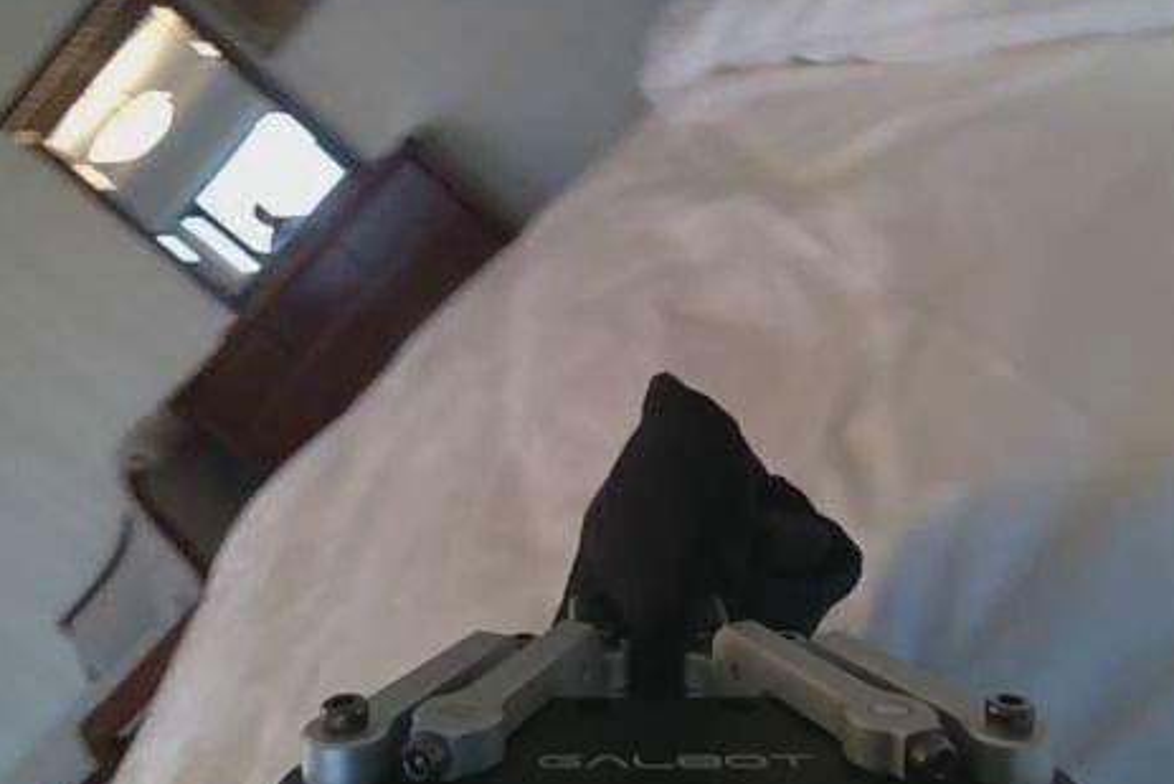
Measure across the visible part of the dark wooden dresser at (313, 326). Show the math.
Real size ≈ 116.4 cm
Edges: (208, 436), (458, 177)
Size in pixels = √((458 - 208)² + (436 - 177)²) = 360 px
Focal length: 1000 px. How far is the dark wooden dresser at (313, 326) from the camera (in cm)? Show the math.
Distance from the camera = focal length · real size / size in pixels = 1000 · 116.4 / 360 = 323.3 cm
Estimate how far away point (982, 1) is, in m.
0.550
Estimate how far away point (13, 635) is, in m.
3.838
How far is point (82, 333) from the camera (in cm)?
353.4
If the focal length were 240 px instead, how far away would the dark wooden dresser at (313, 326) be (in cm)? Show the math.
Distance from the camera = focal length · real size / size in pixels = 240 · 116.4 / 360 = 77.6 cm
